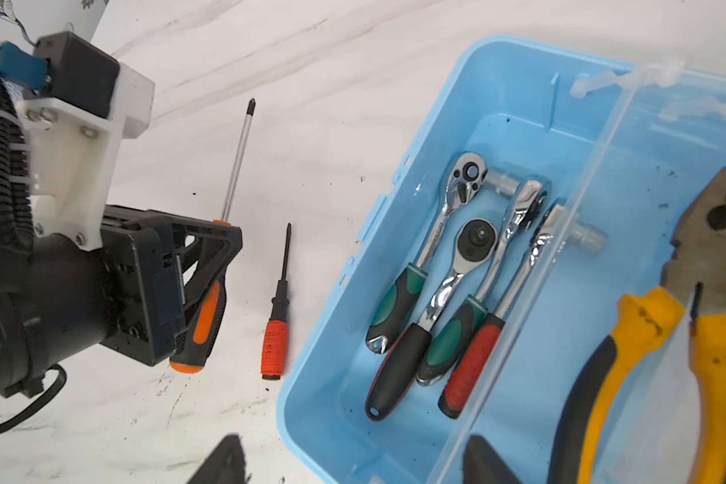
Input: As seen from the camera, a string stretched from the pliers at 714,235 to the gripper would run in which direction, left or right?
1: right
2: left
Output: 2
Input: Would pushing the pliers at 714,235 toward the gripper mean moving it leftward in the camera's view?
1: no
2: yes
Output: 2
